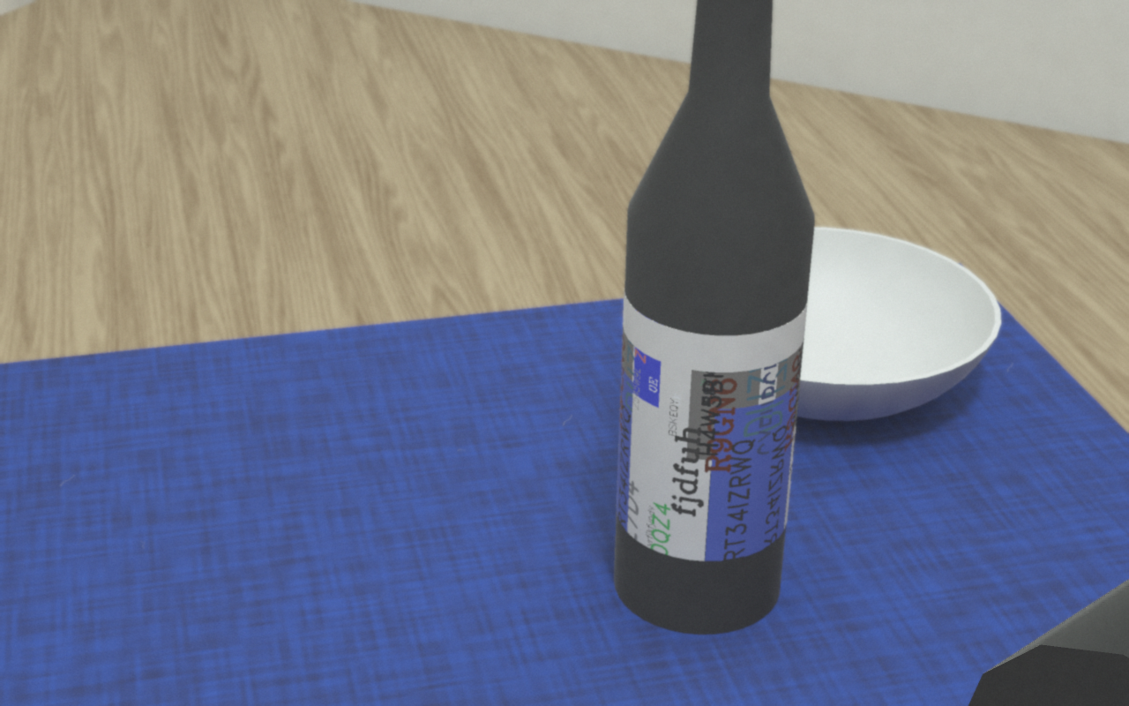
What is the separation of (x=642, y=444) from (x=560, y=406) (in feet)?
0.66

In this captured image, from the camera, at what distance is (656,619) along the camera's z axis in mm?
769

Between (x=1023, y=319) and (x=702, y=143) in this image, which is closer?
(x=702, y=143)

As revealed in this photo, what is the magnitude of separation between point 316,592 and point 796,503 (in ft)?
0.78

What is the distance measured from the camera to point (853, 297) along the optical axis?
1.01 metres

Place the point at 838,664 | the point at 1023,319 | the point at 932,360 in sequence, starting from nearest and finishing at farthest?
the point at 838,664 < the point at 932,360 < the point at 1023,319

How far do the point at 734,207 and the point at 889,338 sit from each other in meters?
0.34

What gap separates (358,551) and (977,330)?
358mm

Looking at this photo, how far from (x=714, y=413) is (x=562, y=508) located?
161 millimetres

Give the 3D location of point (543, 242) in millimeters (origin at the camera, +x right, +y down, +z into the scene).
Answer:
(-32, -169, 2663)

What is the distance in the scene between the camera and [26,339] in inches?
93.57

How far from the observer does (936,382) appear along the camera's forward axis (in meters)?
0.87

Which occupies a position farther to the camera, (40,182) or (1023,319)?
(40,182)

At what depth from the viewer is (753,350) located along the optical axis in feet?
2.29

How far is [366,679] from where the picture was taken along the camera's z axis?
73.6 centimetres

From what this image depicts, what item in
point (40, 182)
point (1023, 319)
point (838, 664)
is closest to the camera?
point (838, 664)

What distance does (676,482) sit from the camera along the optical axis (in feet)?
2.39

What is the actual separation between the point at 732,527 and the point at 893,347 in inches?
10.94

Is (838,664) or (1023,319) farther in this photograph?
(1023,319)

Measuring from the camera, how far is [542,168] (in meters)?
2.90

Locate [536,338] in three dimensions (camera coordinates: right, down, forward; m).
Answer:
(-0.016, -0.008, 0.996)

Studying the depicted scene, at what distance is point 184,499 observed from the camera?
850mm

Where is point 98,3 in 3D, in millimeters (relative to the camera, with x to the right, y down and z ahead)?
(-963, -721, 3606)
